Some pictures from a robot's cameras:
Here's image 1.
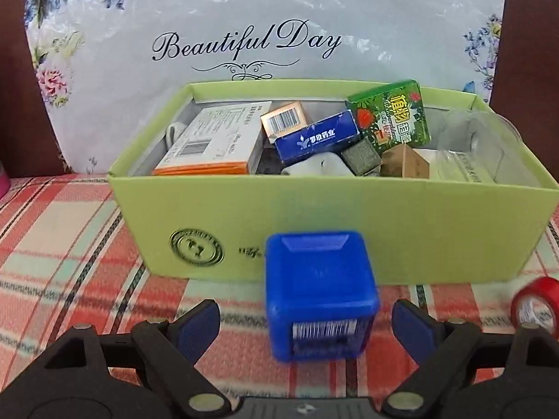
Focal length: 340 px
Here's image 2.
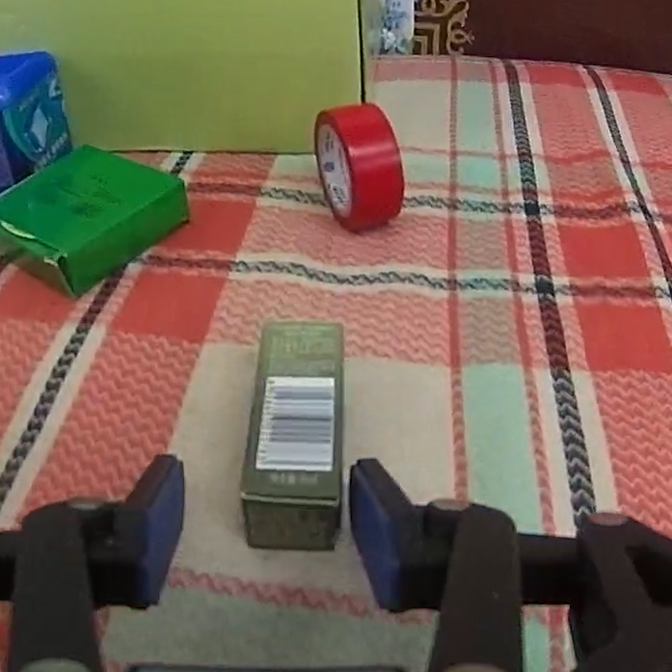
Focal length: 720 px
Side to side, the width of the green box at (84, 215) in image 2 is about 67 mm.
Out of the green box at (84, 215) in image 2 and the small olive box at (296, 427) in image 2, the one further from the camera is the green box.
